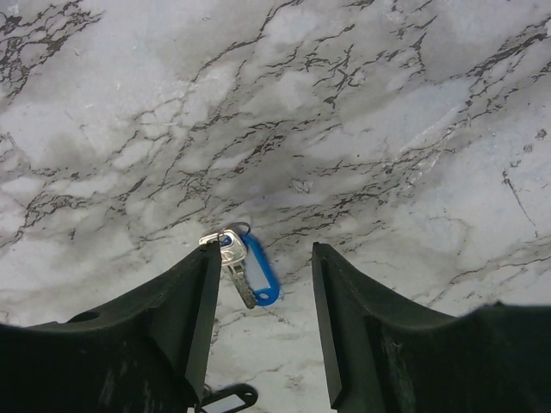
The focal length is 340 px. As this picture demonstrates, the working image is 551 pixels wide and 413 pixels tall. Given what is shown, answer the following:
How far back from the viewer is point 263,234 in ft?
0.597

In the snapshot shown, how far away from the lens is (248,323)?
207mm

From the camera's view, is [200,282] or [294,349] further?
[294,349]

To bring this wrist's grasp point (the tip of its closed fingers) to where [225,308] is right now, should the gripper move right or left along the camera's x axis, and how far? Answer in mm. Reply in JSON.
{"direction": "left", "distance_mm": 26}

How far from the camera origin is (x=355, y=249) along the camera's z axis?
183mm

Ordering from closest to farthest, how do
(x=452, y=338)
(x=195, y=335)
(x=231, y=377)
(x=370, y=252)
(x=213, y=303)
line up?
(x=452, y=338) < (x=195, y=335) < (x=213, y=303) < (x=370, y=252) < (x=231, y=377)

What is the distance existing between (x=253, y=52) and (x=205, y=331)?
116 millimetres

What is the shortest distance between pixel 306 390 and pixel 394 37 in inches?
8.55

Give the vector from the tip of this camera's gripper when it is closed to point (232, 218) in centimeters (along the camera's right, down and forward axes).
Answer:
(-1.9, -1.4, 3.0)

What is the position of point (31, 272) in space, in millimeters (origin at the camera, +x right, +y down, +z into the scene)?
(-149, 38, 201)

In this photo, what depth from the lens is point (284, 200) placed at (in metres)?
0.173

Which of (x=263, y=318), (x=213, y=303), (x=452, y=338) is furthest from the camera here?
(x=263, y=318)

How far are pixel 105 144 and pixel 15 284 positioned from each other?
0.116 meters

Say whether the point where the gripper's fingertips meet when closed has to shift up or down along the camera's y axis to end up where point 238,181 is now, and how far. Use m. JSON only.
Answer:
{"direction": "up", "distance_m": 0.033}

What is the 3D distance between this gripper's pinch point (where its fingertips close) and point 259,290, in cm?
5.4

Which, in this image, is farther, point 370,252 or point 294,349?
point 294,349

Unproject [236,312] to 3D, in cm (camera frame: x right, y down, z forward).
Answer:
(-2.5, 6.3, 20.5)

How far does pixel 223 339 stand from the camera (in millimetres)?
214

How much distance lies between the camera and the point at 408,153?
6.30 inches

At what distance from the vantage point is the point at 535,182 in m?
0.162

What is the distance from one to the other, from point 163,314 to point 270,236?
0.105 metres

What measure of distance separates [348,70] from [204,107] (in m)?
0.067

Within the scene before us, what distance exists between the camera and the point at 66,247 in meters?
0.192

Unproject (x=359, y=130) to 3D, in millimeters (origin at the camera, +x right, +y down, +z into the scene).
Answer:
(38, -37, 157)

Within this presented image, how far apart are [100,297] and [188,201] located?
0.297ft

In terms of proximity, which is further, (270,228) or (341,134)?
(270,228)

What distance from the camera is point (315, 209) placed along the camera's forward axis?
0.572ft
